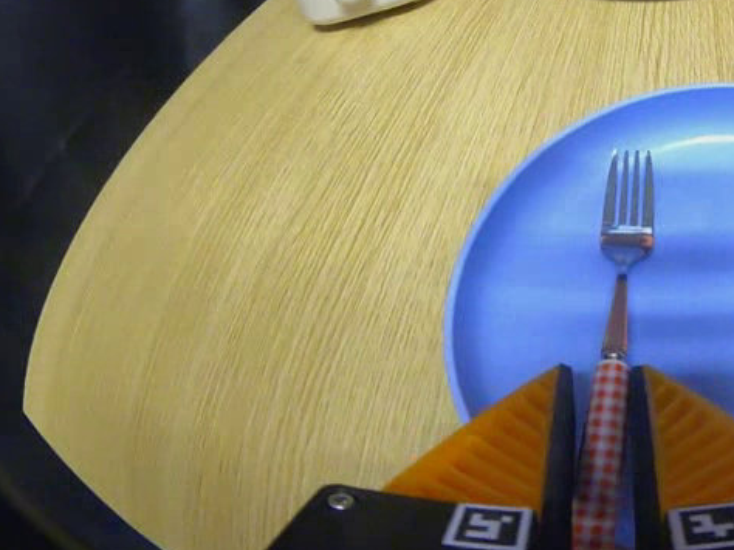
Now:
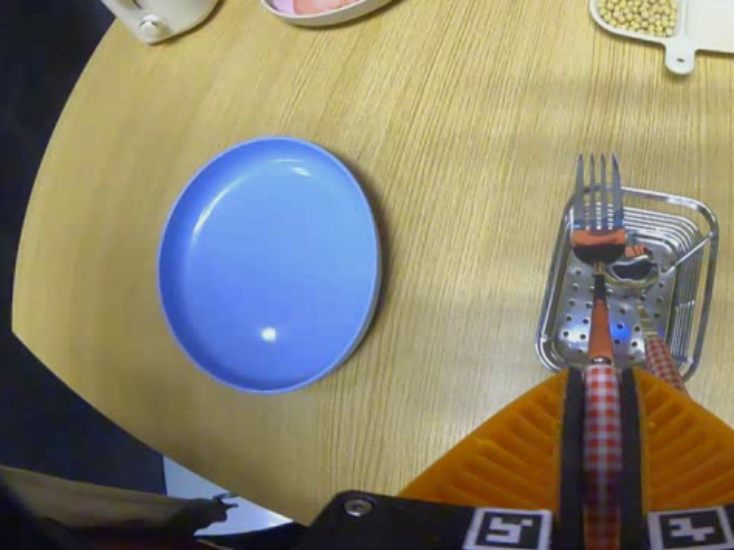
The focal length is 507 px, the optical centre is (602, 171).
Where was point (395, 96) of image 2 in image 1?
out of view
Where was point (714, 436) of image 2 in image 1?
on the gripper
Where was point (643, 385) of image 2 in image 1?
on the gripper
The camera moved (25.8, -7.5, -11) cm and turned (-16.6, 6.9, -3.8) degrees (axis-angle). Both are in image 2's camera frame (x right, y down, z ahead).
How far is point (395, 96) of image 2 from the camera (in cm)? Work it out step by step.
In image 1: out of view, so can't triangulate
Depth: about 36.0 cm
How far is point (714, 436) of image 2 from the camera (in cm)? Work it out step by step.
In image 1: it moves with the camera, so can't triangulate
Depth: about 9.8 cm
